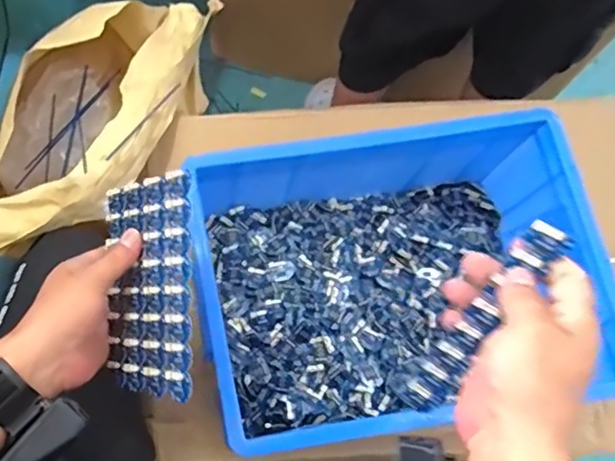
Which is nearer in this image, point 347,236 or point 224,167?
point 224,167

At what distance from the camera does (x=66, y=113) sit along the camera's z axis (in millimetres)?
668

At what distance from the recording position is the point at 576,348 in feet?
1.157

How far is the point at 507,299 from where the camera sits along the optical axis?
0.390m

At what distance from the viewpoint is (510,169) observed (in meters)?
0.726

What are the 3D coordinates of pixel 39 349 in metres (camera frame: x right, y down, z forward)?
(-0.199, 0.087, 0.376)

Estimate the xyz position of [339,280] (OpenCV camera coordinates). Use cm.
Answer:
(3.2, 6.0, 65.0)

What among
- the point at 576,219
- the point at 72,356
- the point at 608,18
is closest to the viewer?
the point at 72,356

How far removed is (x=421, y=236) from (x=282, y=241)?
17.7cm

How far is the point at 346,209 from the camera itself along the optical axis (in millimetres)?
707

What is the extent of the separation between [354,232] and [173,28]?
337 millimetres

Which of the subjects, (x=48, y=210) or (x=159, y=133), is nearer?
(x=48, y=210)

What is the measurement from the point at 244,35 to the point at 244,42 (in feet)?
0.051

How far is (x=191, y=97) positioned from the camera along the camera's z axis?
76.7 centimetres

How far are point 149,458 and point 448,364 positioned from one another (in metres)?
0.343

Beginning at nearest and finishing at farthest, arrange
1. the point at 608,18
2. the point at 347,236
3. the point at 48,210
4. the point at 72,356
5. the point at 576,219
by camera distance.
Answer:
the point at 72,356, the point at 48,210, the point at 576,219, the point at 347,236, the point at 608,18

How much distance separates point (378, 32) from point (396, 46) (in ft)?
0.110

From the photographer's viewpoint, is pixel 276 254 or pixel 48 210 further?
pixel 276 254

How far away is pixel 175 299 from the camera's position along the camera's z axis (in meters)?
0.411

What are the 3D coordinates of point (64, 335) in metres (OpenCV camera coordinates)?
(-0.183, 0.079, 0.387)

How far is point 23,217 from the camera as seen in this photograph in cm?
55.2

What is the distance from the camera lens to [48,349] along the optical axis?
0.379m

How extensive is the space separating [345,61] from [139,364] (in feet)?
2.282
